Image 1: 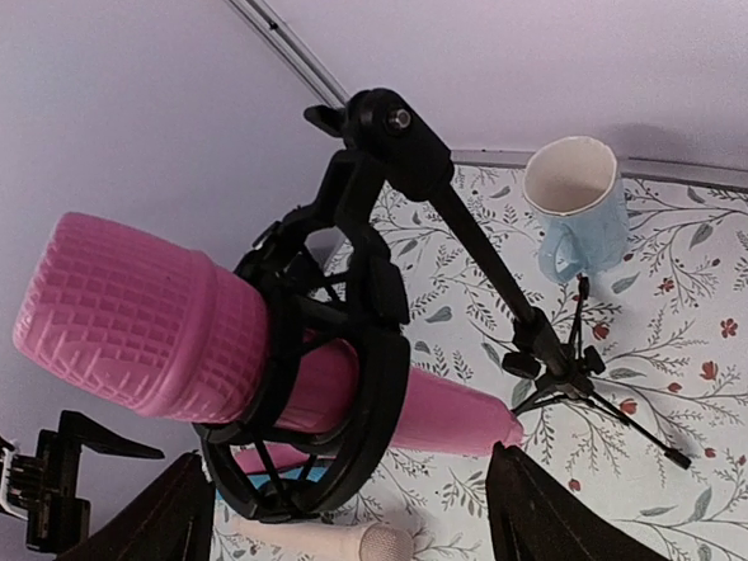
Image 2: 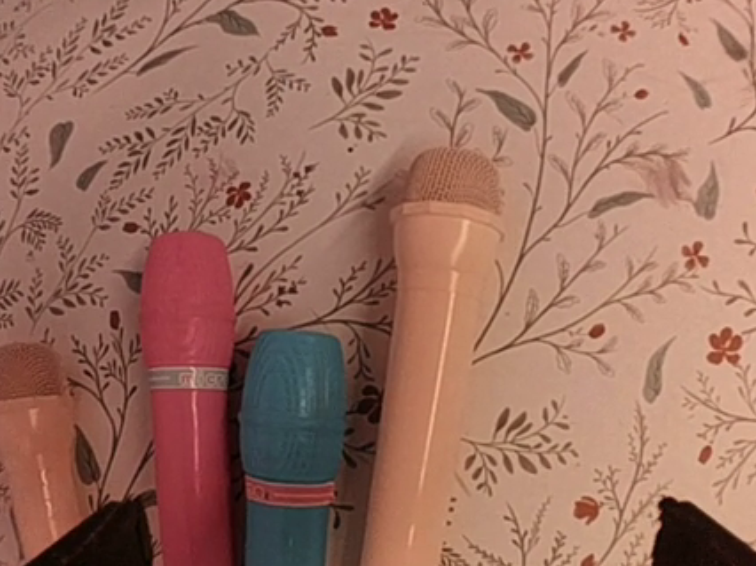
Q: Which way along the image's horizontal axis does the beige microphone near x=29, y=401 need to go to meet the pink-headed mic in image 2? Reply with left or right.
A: right
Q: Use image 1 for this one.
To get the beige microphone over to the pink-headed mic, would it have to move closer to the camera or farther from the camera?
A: closer
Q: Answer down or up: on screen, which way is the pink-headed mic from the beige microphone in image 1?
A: up
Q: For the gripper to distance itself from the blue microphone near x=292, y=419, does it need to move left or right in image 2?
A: right
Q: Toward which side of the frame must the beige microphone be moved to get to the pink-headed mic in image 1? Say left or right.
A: left
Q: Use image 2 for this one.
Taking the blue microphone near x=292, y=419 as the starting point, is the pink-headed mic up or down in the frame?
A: up
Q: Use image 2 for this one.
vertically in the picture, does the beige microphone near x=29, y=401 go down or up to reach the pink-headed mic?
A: up
